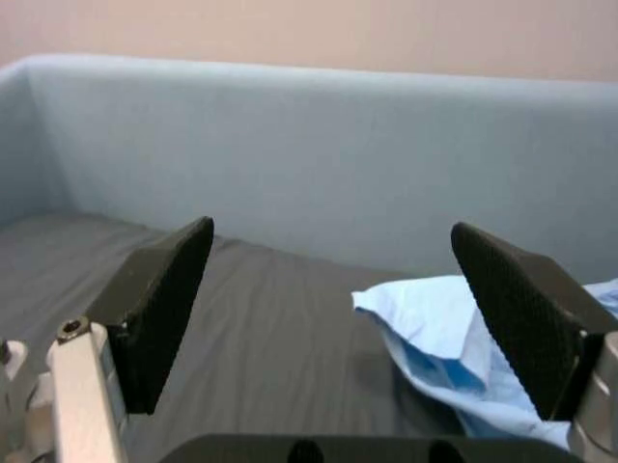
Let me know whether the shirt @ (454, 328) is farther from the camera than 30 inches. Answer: No
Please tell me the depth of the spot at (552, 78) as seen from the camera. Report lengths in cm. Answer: Around 77.9 centimetres
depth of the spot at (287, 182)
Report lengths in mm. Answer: Around 843 millimetres
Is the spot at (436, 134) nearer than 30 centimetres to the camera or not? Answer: No
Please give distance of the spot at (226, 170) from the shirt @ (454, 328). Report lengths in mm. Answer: Around 673 millimetres
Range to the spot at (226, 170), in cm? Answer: Around 87.4 centimetres
